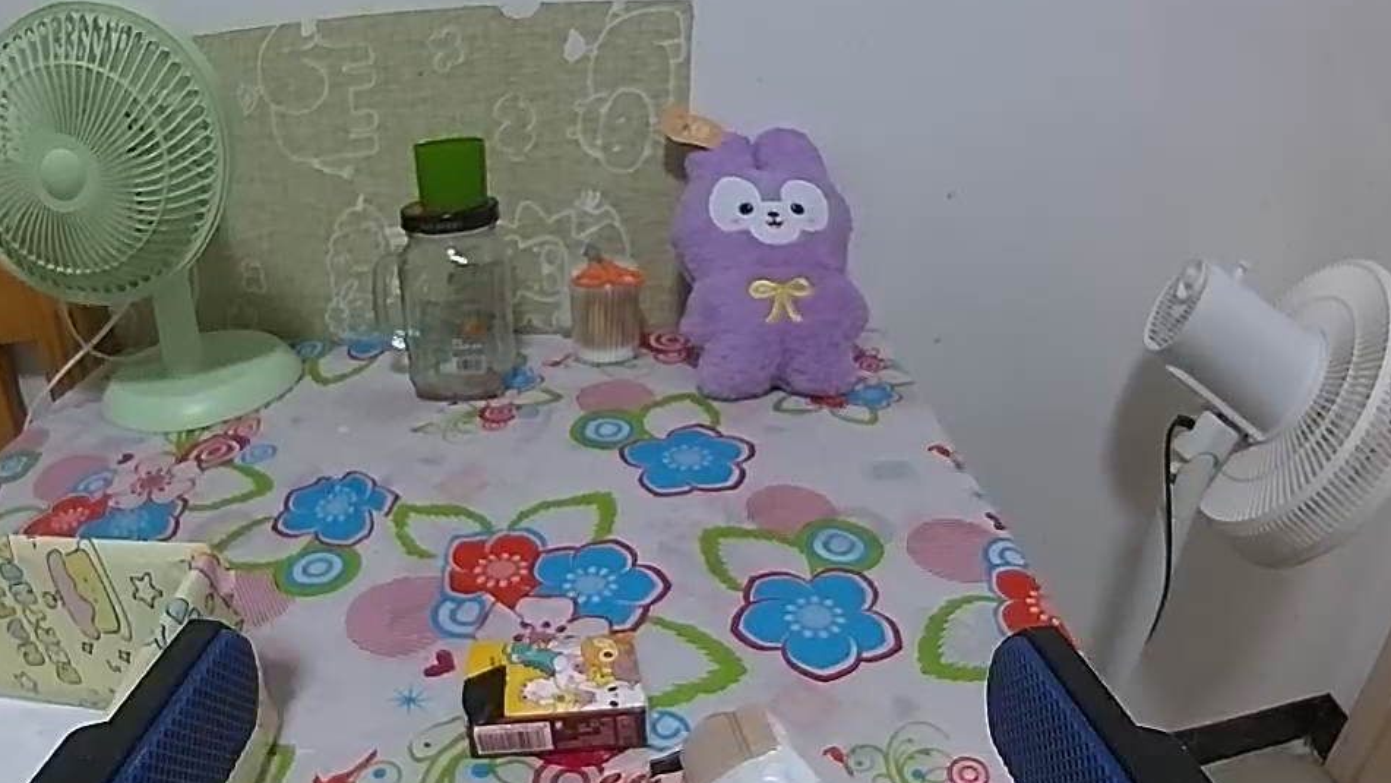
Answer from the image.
Prompt: Please state how far the purple plush near (761,229) has to travel left/right, up/down and forward/back, in directions relative to the camera, to get to the barcode near (509,738). (Unit: cm)
Response: left: 14.6, down: 24.9, back: 31.5

Prompt: is the purple plush narrow enough for a gripper opening of 8 cm?
Response: no

